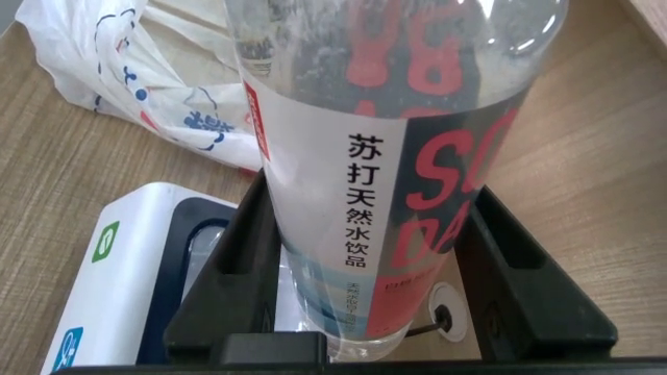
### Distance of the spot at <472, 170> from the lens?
Approximately 6.7cm.

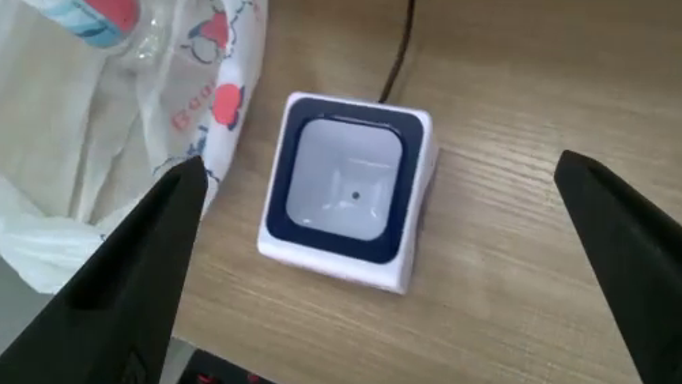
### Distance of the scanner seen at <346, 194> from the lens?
Approximately 26.8cm.

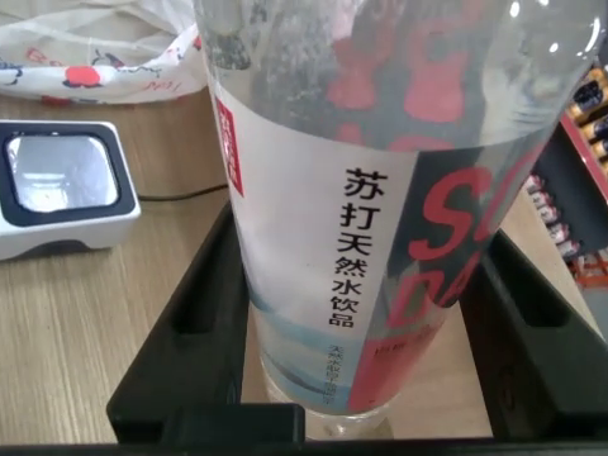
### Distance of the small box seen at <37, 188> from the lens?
Approximately 30.4cm.

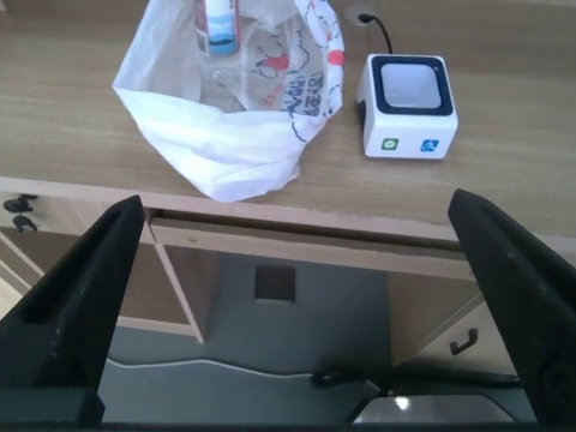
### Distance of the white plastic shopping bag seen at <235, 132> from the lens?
Approximately 39.6cm.

